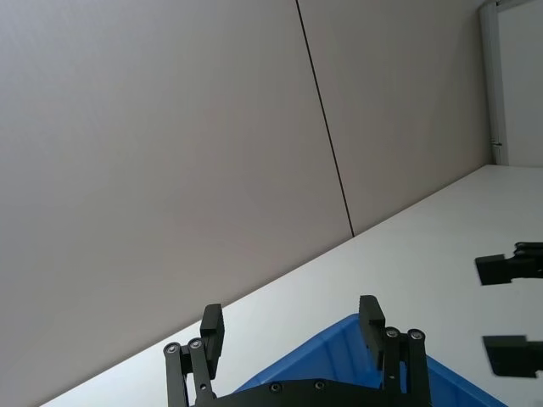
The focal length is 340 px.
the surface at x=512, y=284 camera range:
0.415 meters
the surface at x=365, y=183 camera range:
0.639 meters
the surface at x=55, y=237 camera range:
0.414 meters
